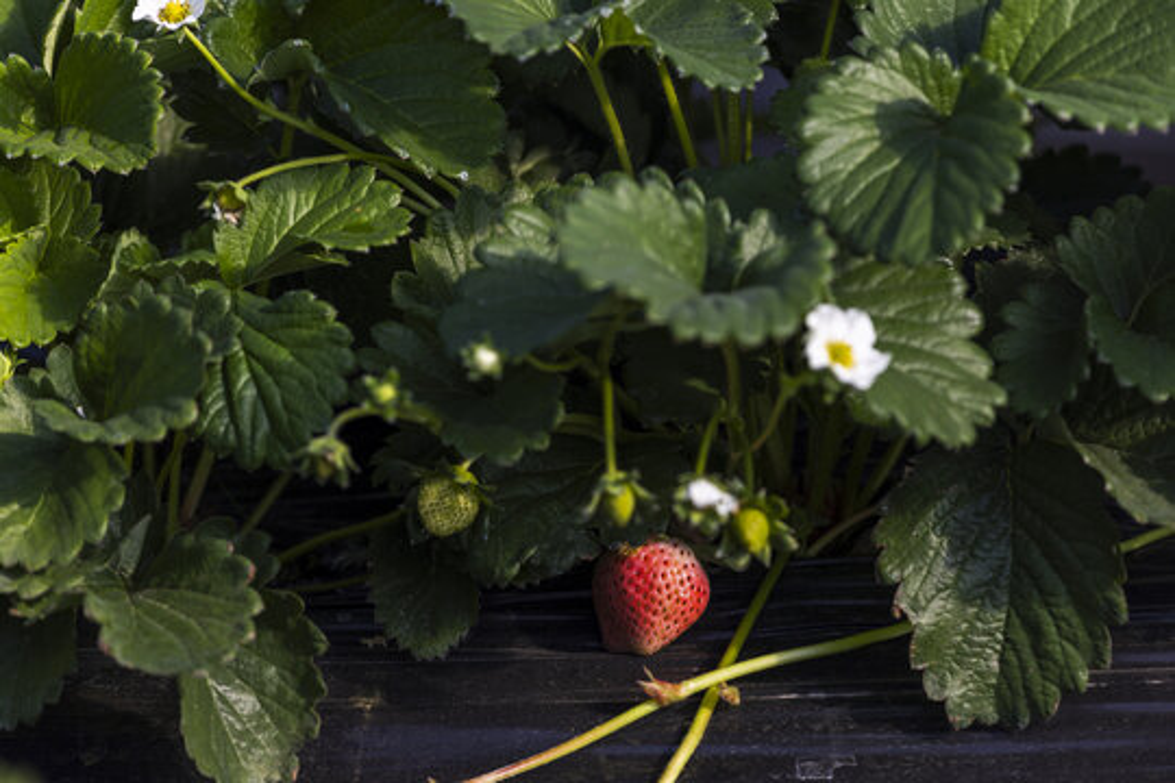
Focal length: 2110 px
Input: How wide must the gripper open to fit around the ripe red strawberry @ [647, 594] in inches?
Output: 1.3 inches
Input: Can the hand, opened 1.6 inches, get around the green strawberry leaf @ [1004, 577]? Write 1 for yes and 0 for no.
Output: 0
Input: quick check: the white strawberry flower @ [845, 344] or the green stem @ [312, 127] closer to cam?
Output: the white strawberry flower
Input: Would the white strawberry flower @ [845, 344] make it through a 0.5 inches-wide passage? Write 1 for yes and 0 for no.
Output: 0
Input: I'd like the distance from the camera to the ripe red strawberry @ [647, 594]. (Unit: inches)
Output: 25.0 inches
